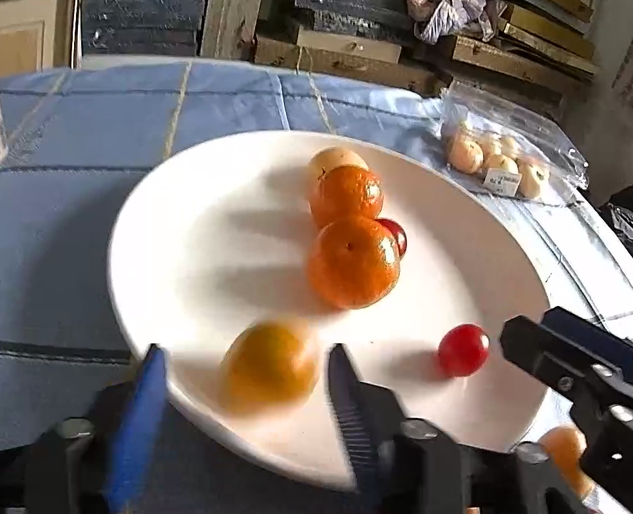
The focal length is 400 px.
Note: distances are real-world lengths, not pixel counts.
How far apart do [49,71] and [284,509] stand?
537mm

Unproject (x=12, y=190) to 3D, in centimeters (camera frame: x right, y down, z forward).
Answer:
(-21.8, -4.9, 22.3)

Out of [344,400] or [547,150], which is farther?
[547,150]

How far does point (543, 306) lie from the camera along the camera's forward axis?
8.46 inches

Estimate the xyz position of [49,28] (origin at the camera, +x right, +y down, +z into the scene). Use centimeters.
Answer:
(-72.3, -65.8, 79.1)

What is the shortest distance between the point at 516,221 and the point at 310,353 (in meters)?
0.296

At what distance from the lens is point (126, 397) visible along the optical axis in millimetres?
87

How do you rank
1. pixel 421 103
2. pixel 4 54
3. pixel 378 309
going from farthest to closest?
pixel 4 54 > pixel 421 103 > pixel 378 309

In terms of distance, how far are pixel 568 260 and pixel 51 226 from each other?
43.5 centimetres

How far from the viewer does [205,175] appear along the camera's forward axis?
24.5cm

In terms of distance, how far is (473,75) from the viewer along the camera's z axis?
1.184 metres

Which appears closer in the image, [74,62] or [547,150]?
[547,150]

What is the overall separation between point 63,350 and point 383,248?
16.6 centimetres

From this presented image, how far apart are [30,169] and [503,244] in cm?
36.2

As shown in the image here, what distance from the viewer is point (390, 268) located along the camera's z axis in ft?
0.657

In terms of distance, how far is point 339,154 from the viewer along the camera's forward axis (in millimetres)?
276

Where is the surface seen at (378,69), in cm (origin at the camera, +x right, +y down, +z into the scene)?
(22.2, -61.0, 119.5)

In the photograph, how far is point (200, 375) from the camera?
0.158 m

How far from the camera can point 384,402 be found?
92 millimetres

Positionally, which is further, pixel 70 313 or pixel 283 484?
pixel 70 313

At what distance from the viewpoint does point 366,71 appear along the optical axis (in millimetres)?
1192

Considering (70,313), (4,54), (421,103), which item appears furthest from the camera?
(4,54)

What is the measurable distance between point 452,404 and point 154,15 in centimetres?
124.1
